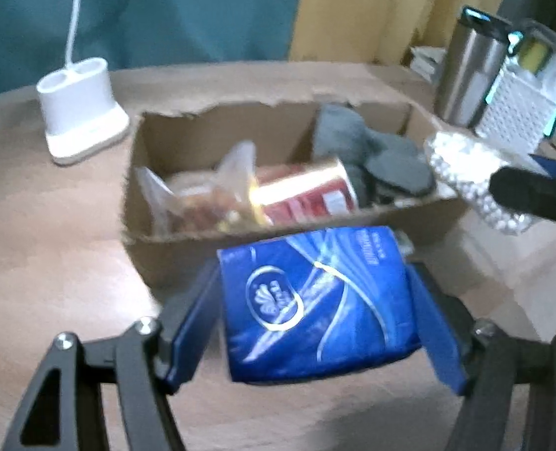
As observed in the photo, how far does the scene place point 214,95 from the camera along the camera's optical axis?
0.37 meters

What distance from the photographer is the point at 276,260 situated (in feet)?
0.38

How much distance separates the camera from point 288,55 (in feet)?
1.52

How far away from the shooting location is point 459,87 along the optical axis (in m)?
0.34

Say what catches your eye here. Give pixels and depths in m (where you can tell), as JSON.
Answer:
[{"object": "snack bag", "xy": [196, 196], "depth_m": 0.192}, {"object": "wooden table", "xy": [18, 265]}, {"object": "open cardboard box", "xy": [176, 251], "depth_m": 0.163}, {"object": "red can", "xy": [306, 191], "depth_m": 0.181}, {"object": "white desk lamp", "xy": [77, 112], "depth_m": 0.268}, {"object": "blue tissue pack", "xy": [315, 300], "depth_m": 0.107}]

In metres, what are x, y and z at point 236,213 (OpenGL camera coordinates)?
(-0.028, 0.008, -0.204)

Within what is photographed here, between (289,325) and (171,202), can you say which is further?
(171,202)

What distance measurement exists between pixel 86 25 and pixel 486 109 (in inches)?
24.55

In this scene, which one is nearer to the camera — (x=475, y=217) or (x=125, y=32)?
(x=475, y=217)

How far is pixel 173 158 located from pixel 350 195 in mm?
156

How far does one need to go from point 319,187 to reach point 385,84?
372 mm

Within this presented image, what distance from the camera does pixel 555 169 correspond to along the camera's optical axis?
0.13 m

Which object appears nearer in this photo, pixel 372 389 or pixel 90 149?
pixel 372 389

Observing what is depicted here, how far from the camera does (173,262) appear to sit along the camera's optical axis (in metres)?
0.17

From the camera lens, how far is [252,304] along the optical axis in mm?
108

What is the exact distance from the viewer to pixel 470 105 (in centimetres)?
34.5

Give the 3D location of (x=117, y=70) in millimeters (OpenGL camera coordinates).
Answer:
(-276, 245, -408)

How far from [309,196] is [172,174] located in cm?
14.2
